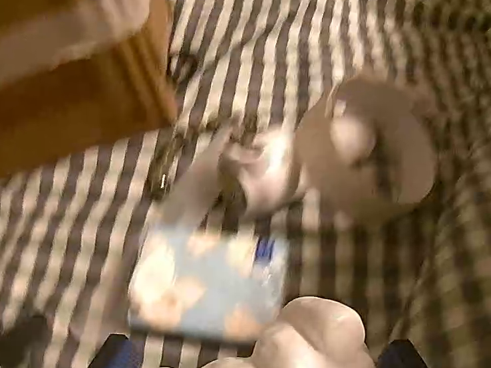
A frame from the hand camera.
Q1. Which is closer to the camera if you compare the black-and-white checked cloth at (x=269, y=20) and the flower-print tissue pack at (x=199, y=284)?
A1. the flower-print tissue pack

Q2. Is the flower-print tissue pack at (x=199, y=284)'s width under 10 cm? Answer yes or no.
A2. yes

Q3. Please determine how far apart the black-and-white checked cloth at (x=269, y=20) and the flower-print tissue pack at (x=199, y=284) are.
A3. 24.5 cm

